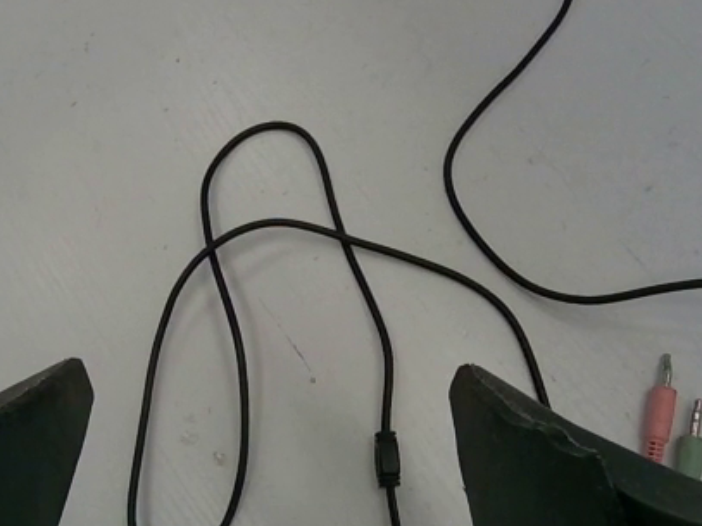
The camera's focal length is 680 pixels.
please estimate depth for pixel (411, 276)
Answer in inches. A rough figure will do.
11 inches
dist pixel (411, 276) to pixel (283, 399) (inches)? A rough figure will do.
3 inches
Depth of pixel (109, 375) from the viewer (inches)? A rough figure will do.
11 inches
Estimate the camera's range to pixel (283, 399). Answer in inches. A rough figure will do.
11 inches
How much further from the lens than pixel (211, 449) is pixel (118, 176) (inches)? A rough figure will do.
2 inches
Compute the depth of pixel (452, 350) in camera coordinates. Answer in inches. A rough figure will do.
11 inches
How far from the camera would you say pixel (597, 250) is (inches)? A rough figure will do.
11 inches
